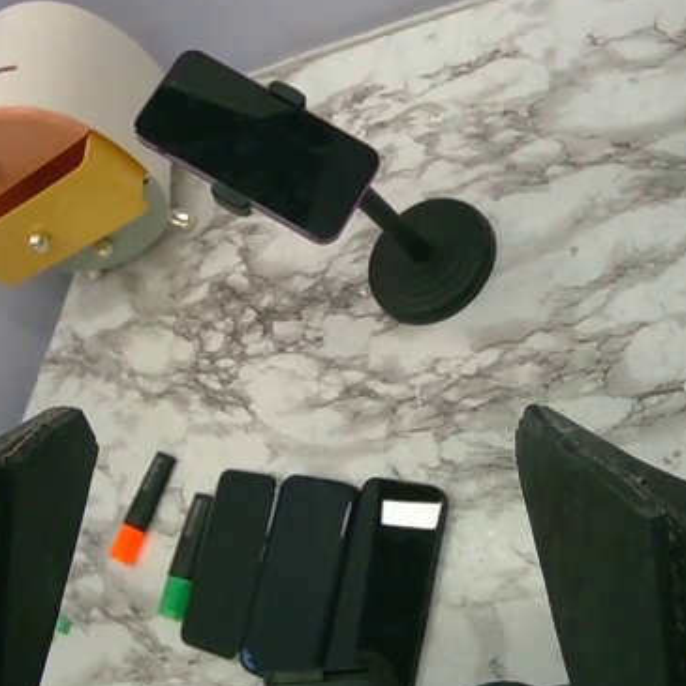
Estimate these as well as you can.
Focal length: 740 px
Panning which way, right or left, would be sensible if you want the phone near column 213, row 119 centred in the shot?
=> Left.
Would shifting the gripper to the left, as the camera sees it, shrink its sideways misalignment with the phone?
=> Yes.
